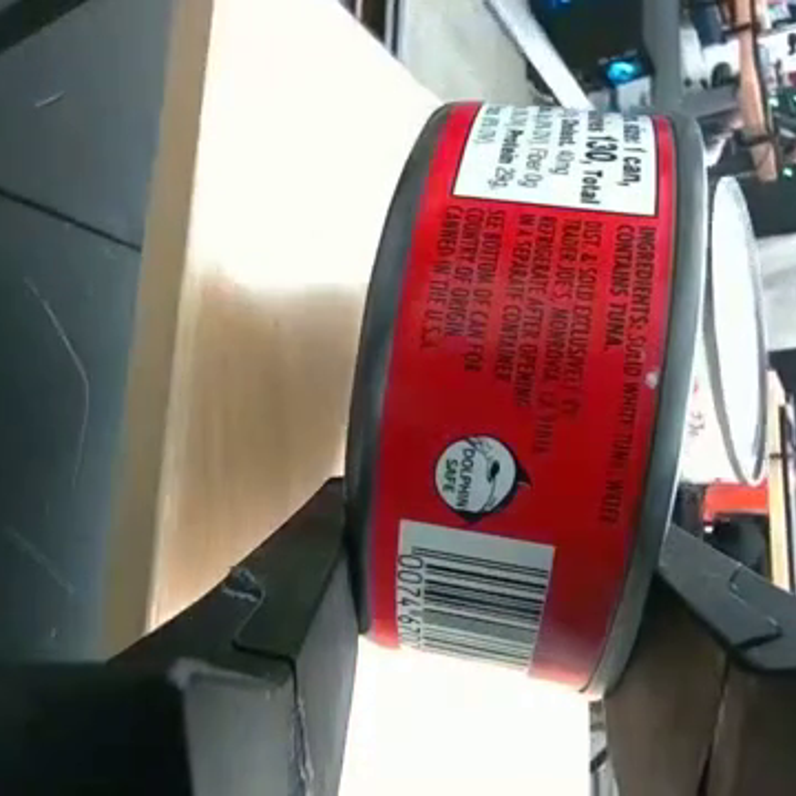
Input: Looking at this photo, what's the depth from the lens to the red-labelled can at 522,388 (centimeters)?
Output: 7.3
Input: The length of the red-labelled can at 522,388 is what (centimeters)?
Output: 6.6
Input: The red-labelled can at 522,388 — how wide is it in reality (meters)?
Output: 0.034
